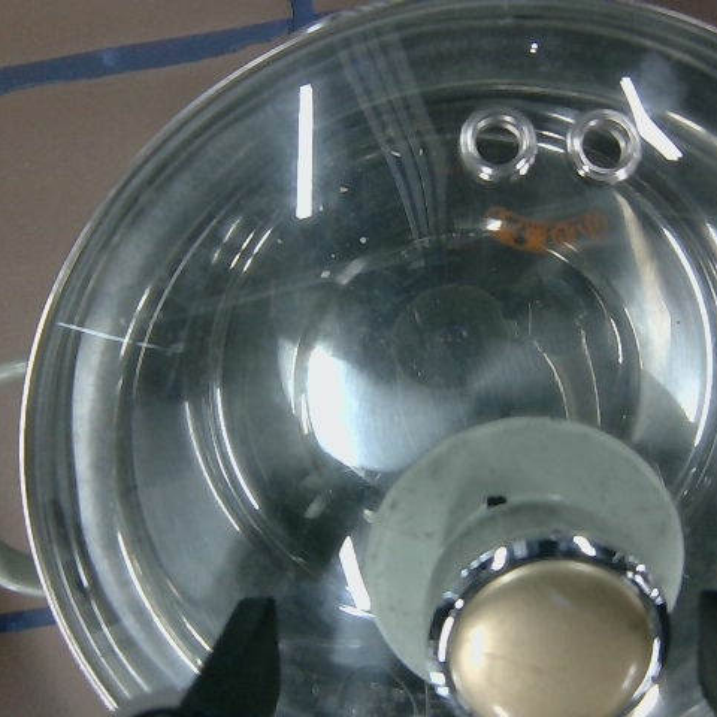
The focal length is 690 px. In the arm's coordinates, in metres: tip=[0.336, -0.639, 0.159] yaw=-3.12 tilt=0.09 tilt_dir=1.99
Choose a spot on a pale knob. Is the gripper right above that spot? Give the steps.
Pale knob: at (548, 644)
Spot straight below the gripper: (482, 608)
Gap right in the image ~ 0.008 m
Gap up in the image ~ 0.014 m (as if seen from straight overhead; perspective puts the point's pixel below the landing spot)
Image right, in the arm's axes = (cos(yaw), sin(yaw)) = (cos(-3.12), sin(-3.12)) = (-1.000, -0.022)
Image up, in the arm's axes = (-sin(yaw), cos(yaw)) = (0.022, -1.000)
Move = gap right * image right + gap up * image up = 0.008 * (-1.000, -0.022) + 0.014 * (0.022, -1.000) = (-0.008, -0.014) m
Target = tip + move = (0.336, -0.639) + (-0.008, -0.014) = (0.328, -0.653) m
Distance to move = sqrt((-0.008)**2 + (-0.014)**2) = 0.016 m
Lined up (within 0.02 m)? 0.016 < 0.02, so yes
